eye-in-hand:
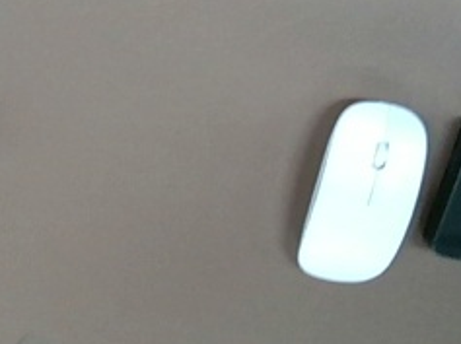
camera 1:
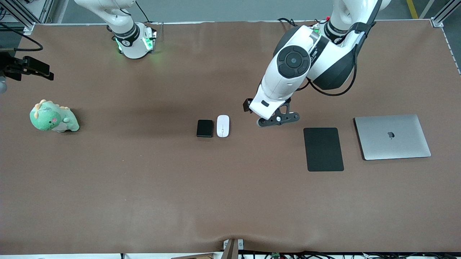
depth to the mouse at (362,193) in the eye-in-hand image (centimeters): 42.2
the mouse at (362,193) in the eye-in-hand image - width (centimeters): 6.0
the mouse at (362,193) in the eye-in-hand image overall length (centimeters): 11.2
